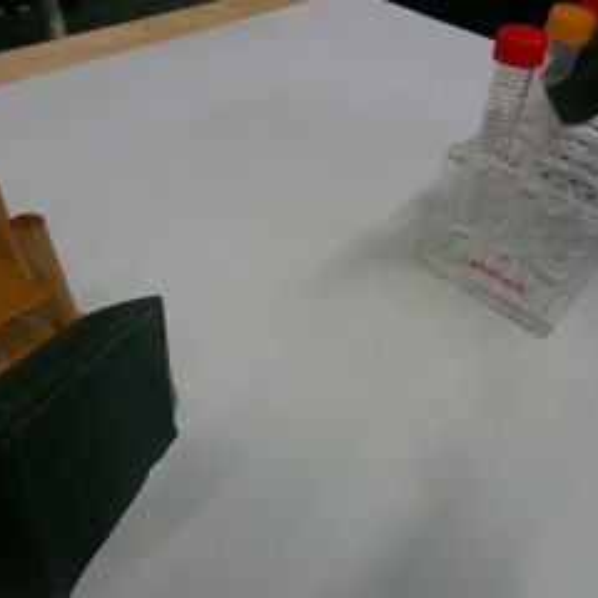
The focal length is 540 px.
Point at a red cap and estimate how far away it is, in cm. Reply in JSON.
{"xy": [519, 51], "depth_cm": 21.4}
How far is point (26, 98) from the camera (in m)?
0.37
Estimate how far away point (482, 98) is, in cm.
46.9
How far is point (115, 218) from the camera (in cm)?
29.7
